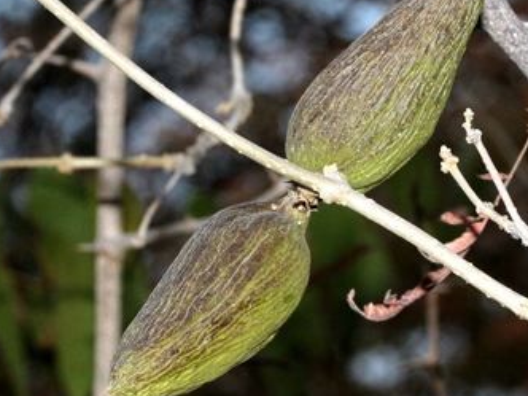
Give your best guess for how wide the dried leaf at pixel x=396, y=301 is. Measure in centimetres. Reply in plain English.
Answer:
It measures about 0.6 cm.
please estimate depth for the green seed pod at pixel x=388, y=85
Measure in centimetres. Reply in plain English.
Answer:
It's roughly 36.0 cm from the lens.
